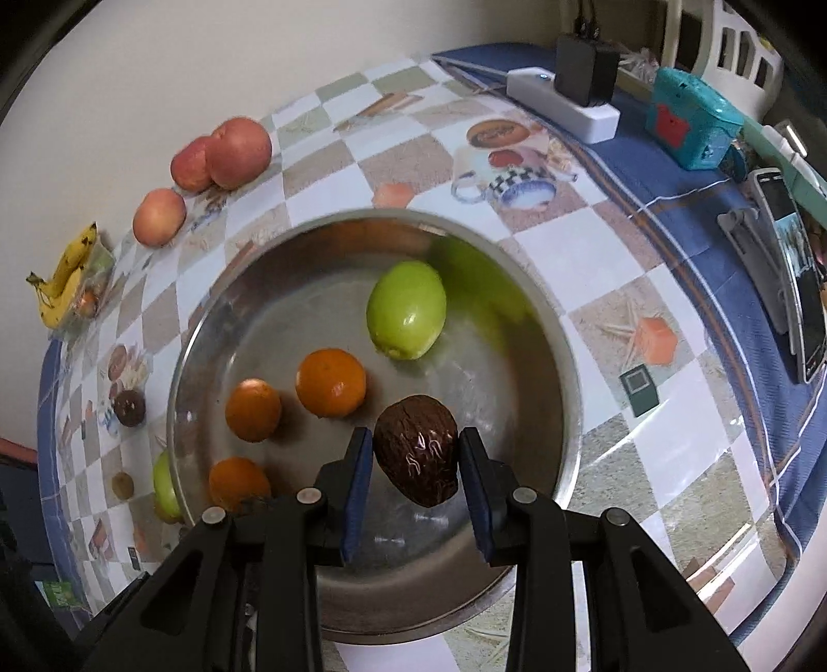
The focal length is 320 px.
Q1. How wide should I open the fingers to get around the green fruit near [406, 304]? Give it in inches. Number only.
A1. 1.4

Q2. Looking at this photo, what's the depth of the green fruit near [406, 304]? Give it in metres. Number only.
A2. 0.140

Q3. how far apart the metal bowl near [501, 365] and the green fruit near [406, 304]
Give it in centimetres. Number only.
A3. 5.5

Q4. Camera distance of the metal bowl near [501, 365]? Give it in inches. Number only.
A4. 6.0

